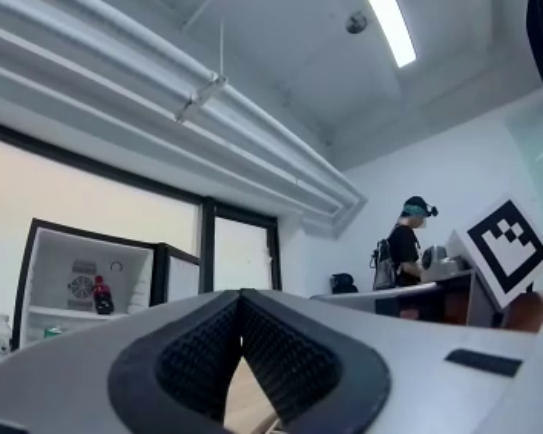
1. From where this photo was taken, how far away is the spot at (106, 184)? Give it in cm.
approximately 125 cm
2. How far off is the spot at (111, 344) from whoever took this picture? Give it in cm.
approximately 6 cm
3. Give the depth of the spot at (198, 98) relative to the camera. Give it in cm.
approximately 105 cm
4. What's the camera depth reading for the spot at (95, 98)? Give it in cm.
approximately 94 cm
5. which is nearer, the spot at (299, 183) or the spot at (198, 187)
the spot at (198, 187)
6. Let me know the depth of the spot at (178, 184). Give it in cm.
approximately 160 cm
